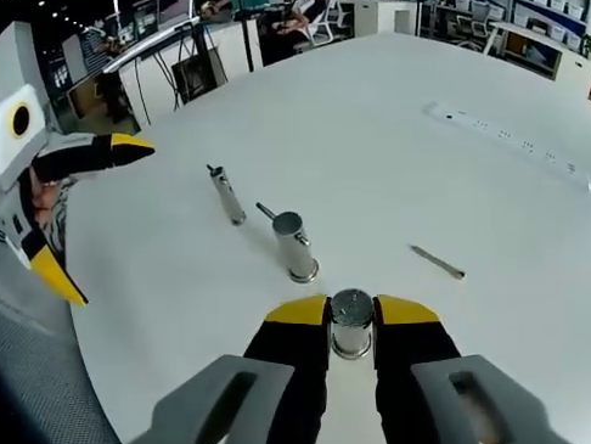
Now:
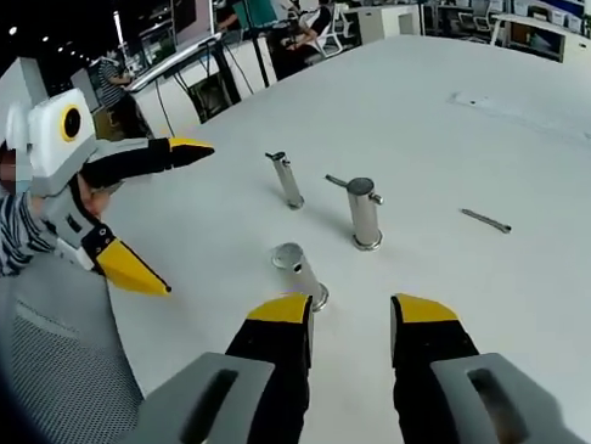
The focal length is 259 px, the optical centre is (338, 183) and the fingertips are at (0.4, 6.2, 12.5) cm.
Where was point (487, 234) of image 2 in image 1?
[436, 278]
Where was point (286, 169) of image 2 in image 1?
[223, 186]
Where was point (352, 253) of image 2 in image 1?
[285, 283]
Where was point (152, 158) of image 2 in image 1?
[95, 156]
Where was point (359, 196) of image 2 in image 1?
[284, 235]
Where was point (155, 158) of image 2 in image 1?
[97, 156]
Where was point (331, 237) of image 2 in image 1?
[266, 263]
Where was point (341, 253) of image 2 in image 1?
[274, 282]
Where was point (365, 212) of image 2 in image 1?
[293, 249]
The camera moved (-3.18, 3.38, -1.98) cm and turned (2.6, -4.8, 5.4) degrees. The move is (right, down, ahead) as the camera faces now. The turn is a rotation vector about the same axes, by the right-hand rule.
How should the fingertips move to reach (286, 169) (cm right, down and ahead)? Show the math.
Match in image 1: (223, 186)
Lens distortion: small
With the camera's turn undone = (223, 186) rotated by (-2.6, 4.8, -5.4) degrees = (249, 207)
Shift in y = 207 - 169 = 38 px
Pixels from centre = 207 - 183 = 24 px
Depth = (focal length * move down - pixels from centre * move ahead) / shift = (259 * 3.38 - 24 * (-1.98)) / 38 = (875.42 - (-47.52)) / 38 = 922.94 / 38 = 24.3 cm
Right of the camera = (x - centre x) * depth / focal length = (286 - 338) * 24.3 / 259 = -4.9 cm
Down from the camera = (y - centre y) * depth / focal length = (169 - 183) * 24.3 / 259 = -1.3 cm
Offset = (right, down, depth) - fingertips = (-4.9, -1.3, 24.3) - (0.4, 6.2, 12.5) = (-5.3, -7.5, 11.8) cm
Would the fingertips close on that exact spot? no
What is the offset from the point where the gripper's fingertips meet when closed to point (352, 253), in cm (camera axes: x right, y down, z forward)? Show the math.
Match in image 1: (285, 283)
Lens distortion: too large to triangulate
Estimated depth ~ 21.5 cm
Right of the camera ~ 1.2 cm
Down from the camera ~ 6.0 cm
Offset = (right, down, depth) - fingertips = (1.2, 6.0, 21.5) - (0.4, 6.2, 12.5) = (0.8, -0.2, 9.0) cm
Would the fingertips close on that exact spot? no
